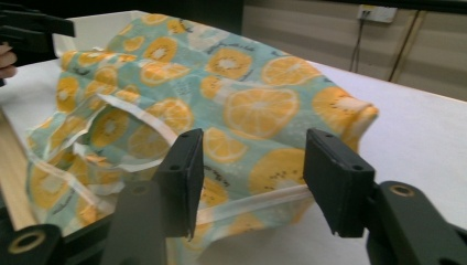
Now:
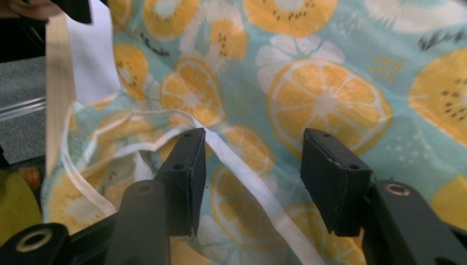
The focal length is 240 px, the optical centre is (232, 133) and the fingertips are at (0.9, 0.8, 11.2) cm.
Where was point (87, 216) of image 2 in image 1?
[56, 187]
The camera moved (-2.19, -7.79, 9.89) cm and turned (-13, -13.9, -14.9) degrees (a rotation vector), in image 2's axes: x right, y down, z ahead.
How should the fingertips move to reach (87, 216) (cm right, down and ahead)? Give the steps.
In image 1: (56, 187)
Lens distortion: small
With the camera's turn undone = (56, 187) rotated by (13, 13.9, 14.9) degrees = (133, 95)
Shift in y = 95 - 216 = -121 px
Pixels from centre = 95 - 133 = -38 px
Depth = (focal length * move down - pixels from centre * move ahead) / shift = (240 * (-7.79) - (-38) * 9.89) / (-121) = (-1869.6 - (-375.82)) / (-121) = -1493.78 / (-121) = 12.3 cm
Right of the camera = (x - centre x) * depth / focal length = (87 - 232) * 12.3 / 240 = -7.4 cm
Down from the camera = (y - centre y) * depth / focal length = (216 - 133) * 12.3 / 240 = 4.3 cm
From the fingertips = (right, down, depth) - fingertips = (-7.4, 4.3, 12.3) - (0.9, 0.8, 11.2) = (-8.3, 3.5, 1.1) cm
Is that point where the fingertips would close? no
